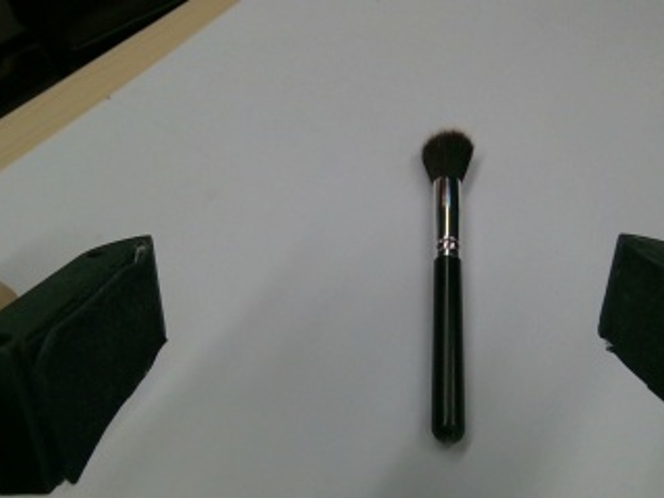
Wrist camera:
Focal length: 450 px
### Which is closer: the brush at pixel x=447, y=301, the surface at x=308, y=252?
The brush at pixel x=447, y=301, I think.

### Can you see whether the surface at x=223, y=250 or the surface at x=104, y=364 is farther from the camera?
It would be the surface at x=223, y=250.

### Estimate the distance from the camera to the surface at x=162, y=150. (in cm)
The camera is 26.9 centimeters from the surface at x=162, y=150.

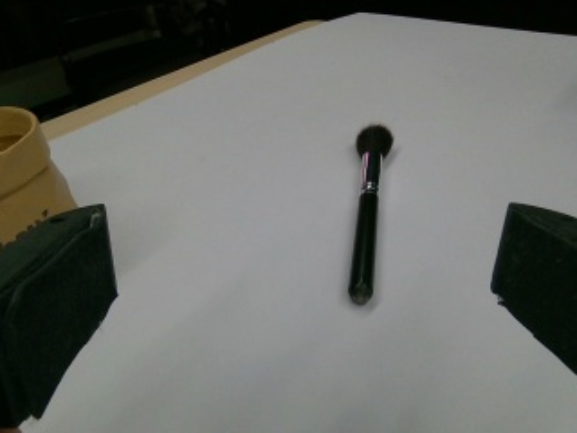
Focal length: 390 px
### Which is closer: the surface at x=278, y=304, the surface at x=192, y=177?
The surface at x=278, y=304, I think.

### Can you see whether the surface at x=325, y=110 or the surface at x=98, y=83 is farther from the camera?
It would be the surface at x=98, y=83.

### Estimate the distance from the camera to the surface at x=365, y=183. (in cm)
The camera is 24.0 centimeters from the surface at x=365, y=183.

